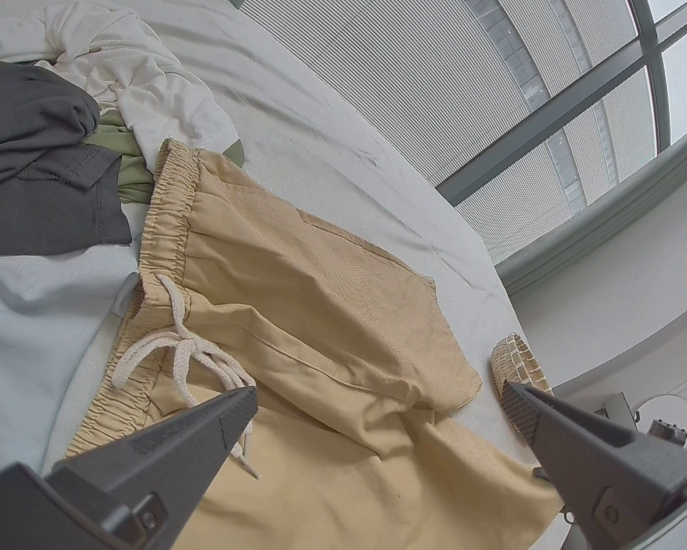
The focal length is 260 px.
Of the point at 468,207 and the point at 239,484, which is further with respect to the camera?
the point at 468,207

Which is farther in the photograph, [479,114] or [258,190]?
[479,114]

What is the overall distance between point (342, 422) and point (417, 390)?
0.08 metres

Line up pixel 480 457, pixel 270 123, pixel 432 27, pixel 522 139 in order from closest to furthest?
pixel 480 457
pixel 270 123
pixel 432 27
pixel 522 139

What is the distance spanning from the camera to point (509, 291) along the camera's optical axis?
66.40 inches

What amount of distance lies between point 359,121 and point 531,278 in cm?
158.3

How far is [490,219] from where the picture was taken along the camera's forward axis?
55.45 inches

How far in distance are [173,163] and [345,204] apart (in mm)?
287

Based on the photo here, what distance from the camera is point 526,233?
148.2 cm

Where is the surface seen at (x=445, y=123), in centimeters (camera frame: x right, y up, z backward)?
(48.9, 74.6, -110.4)

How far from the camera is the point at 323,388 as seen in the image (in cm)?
18.6

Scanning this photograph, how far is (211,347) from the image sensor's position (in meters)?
0.16

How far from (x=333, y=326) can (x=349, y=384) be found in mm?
48

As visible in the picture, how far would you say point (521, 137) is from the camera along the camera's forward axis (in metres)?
1.05

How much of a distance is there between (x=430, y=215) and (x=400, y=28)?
0.81 metres

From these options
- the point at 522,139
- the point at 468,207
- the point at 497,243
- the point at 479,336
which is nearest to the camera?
the point at 479,336

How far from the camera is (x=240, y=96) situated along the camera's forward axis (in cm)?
35.9

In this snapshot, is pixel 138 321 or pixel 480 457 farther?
pixel 480 457

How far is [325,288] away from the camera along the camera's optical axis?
19.3 centimetres

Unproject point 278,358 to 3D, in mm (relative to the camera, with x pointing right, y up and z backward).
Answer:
(-45, -58, -178)

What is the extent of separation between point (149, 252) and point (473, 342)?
559 millimetres

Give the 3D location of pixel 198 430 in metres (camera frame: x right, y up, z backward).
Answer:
(-0.038, -0.040, -0.059)

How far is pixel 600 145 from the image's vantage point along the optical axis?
99.0 centimetres
